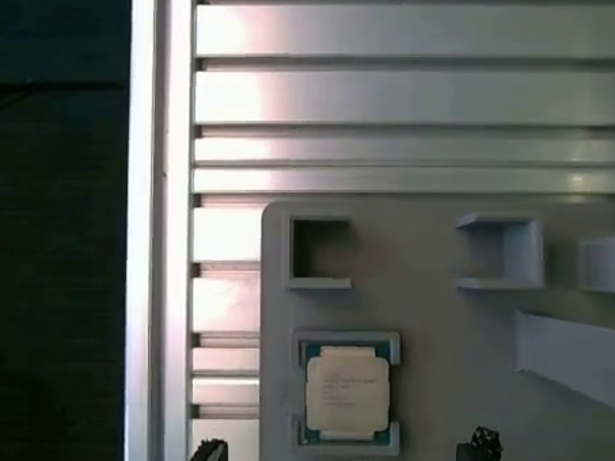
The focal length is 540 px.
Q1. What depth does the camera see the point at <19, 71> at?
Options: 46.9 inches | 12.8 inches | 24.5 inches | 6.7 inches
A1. 46.9 inches

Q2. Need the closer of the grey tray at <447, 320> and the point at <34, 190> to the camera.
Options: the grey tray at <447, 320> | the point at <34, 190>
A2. the grey tray at <447, 320>

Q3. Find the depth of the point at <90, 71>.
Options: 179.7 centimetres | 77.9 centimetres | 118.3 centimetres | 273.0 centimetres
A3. 118.3 centimetres

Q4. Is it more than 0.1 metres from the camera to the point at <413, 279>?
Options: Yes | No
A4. Yes

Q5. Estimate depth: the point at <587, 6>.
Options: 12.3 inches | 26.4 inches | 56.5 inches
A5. 12.3 inches

